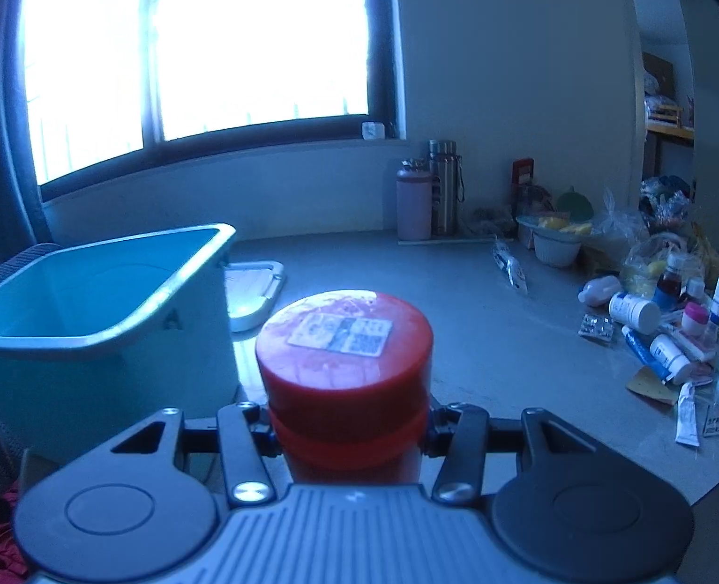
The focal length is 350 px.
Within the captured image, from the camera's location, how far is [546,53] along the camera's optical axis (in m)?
0.70

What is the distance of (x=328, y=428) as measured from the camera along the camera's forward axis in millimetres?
77

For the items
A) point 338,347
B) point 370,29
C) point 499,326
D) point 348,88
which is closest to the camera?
point 338,347

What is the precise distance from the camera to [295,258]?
75.0 centimetres

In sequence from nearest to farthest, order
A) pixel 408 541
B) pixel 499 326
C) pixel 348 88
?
pixel 408 541
pixel 499 326
pixel 348 88

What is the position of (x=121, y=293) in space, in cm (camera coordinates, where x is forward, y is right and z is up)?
(34.9, -28.5, 0.1)

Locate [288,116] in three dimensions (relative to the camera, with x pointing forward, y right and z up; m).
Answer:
(0.945, -0.212, 0.529)

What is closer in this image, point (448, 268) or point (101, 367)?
point (101, 367)

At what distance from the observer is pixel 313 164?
837 millimetres

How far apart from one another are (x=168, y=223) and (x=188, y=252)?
655mm

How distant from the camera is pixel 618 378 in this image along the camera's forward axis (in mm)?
332

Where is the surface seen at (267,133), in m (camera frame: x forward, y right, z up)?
(0.925, -0.266, 0.466)

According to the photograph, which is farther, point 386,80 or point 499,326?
point 386,80

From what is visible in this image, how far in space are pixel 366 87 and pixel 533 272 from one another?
680mm

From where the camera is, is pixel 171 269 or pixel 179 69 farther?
pixel 179 69

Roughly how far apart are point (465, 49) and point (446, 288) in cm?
64.6

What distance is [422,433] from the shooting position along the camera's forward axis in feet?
0.30

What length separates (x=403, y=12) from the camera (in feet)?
2.20

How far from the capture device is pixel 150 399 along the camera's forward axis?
0.612 feet

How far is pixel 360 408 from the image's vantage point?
7.4cm

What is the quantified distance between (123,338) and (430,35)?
91.8 centimetres

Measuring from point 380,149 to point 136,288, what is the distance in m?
0.67

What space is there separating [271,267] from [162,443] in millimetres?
605
